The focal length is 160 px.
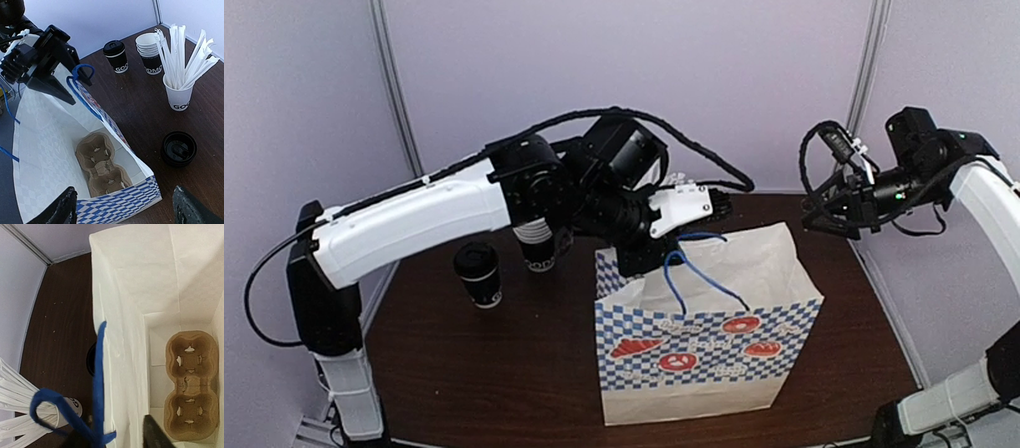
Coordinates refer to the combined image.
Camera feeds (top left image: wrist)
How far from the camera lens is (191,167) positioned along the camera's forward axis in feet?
1.15

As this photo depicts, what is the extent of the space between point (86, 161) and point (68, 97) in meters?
0.24

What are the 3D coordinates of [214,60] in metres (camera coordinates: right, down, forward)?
(0.189, -0.096, 0.240)

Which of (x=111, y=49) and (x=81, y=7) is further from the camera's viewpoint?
(x=81, y=7)

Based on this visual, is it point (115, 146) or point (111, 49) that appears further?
point (111, 49)

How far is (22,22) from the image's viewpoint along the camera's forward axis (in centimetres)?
19.8

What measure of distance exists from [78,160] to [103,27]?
71.1cm

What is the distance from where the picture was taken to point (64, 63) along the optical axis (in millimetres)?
205

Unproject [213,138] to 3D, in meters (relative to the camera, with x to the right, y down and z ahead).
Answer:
(0.278, 0.074, 0.370)

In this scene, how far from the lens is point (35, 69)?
20.3cm

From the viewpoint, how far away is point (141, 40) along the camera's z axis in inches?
19.93

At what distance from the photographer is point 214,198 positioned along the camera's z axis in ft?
0.93

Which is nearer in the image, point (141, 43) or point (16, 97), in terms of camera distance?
point (141, 43)

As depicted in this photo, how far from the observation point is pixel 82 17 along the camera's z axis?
0.72 metres

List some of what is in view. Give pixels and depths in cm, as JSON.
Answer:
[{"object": "loose black lid", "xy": [178, 148], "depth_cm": 36.4}]

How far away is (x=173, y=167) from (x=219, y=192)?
0.14 metres

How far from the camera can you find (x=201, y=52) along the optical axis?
0.27 m

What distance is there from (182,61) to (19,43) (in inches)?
14.55
